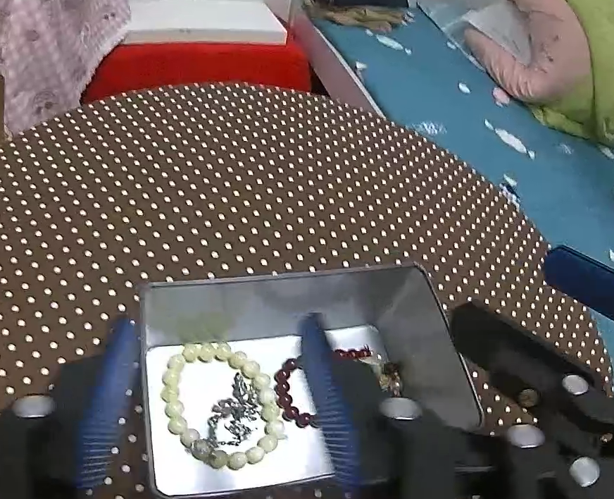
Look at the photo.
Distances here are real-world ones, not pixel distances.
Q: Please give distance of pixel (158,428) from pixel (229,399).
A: 4.1 cm.
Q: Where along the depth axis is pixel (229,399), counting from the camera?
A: 22.2 cm.
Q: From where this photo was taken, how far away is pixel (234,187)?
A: 33.2 cm.
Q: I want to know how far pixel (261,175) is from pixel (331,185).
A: 6.0 cm.
